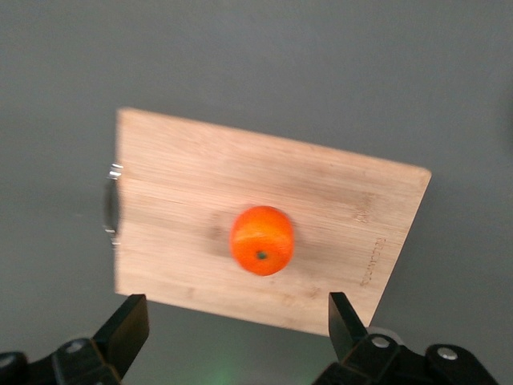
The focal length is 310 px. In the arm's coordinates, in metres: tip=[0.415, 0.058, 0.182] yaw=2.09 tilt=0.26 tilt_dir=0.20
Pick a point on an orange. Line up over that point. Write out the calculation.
Orange: pixel (262, 232)
Spot straight below the gripper: (263, 195)
Gap right in the image ≈ 0.003 m
Gap up in the image ≈ -0.019 m
Image right, in the arm's axes = (cos(yaw), sin(yaw)) = (cos(2.09), sin(2.09)) = (-0.496, 0.868)
Image up, in the arm's axes = (-sin(yaw), cos(yaw)) = (-0.868, -0.496)
Move = gap right * image right + gap up * image up = 0.003 * (-0.496, 0.868) + (-0.019) * (-0.868, -0.496) = (0.015, 0.012) m
New position = tip + move = (0.415, 0.058) + (0.015, 0.012) = (0.430, 0.070) m
Length of the move = sqrt(0.015^2 + 0.012^2) = 0.019 m
Lined up already (within 0.02 m)? 0.019 < 0.02, so yes
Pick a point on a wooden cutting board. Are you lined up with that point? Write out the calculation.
Wooden cutting board: pixel (191, 174)
Spot straight below the gripper: (263, 195)
Gap right in the image ≈ -0.078 m
Gap up in the image ≈ 0.025 m
Image right, in the arm's axes = (cos(yaw), sin(yaw)) = (cos(2.09), sin(2.09)) = (-0.496, 0.868)
Image up, in the arm's axes = (-sin(yaw), cos(yaw)) = (-0.868, -0.496)
Move = gap right * image right + gap up * image up = -0.078 * (-0.496, 0.868) + 0.025 * (-0.868, -0.496) = (0.017, -0.080) m
New position = tip + move = (0.415, 0.058) + (0.017, -0.080) = (0.432, -0.022) m
Length of the move = sqrt(0.017^2 + (-0.080)^2) = 0.082 m
Lined up (within 0.02 m)? 0.082 >= 0.02, so no
